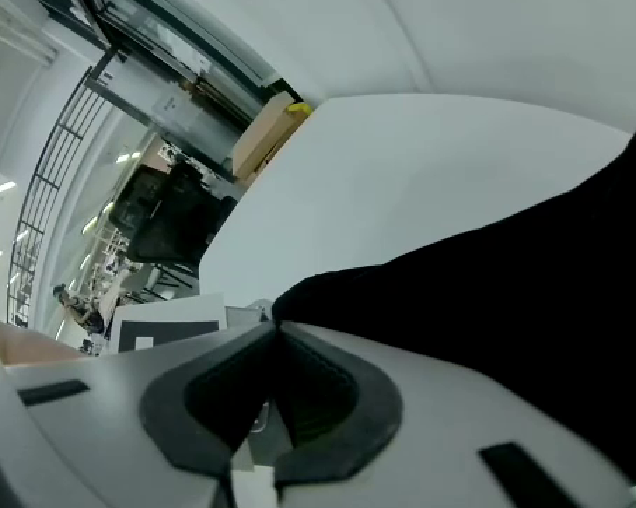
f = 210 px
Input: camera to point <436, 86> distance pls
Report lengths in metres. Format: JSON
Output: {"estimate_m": 0.288}
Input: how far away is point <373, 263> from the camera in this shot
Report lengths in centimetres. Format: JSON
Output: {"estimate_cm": 24.8}
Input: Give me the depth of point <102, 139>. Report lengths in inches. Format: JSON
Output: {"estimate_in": 88.1}
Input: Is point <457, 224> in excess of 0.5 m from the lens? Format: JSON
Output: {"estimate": false}
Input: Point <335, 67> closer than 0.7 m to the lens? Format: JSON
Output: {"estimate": true}
